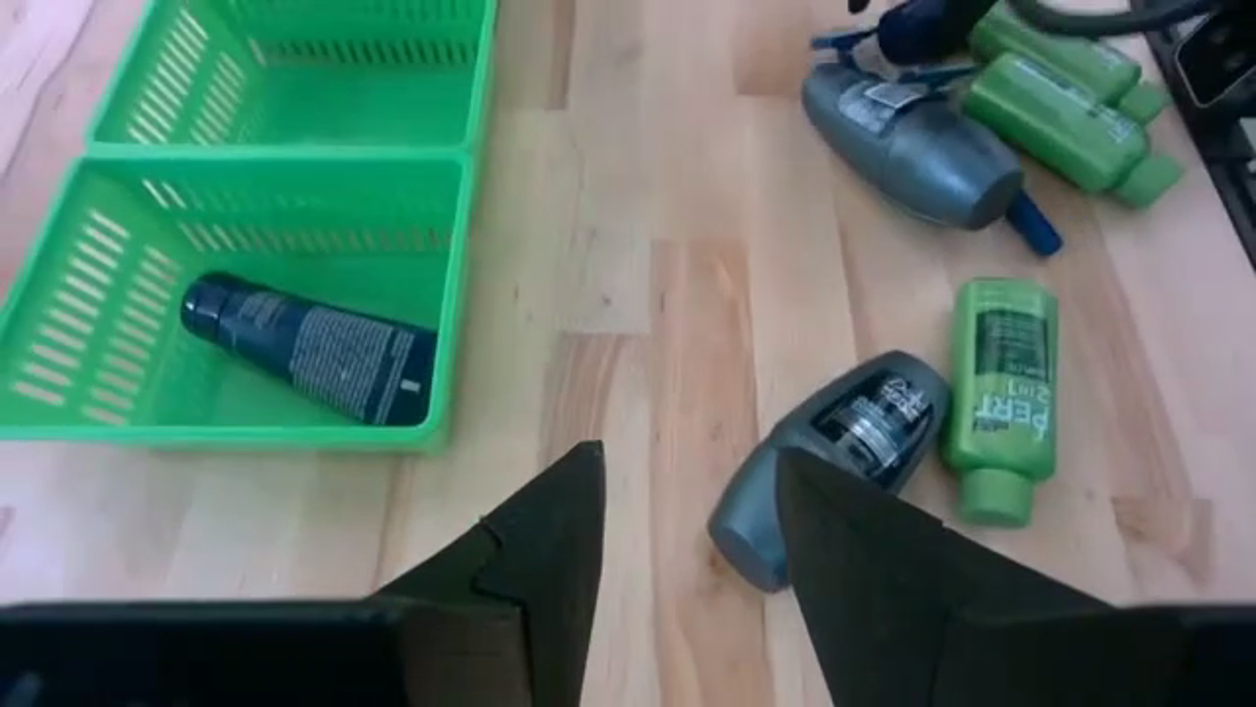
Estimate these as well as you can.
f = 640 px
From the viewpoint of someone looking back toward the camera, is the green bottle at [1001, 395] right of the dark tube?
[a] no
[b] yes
a
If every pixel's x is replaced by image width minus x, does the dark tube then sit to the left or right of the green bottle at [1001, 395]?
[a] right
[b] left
a
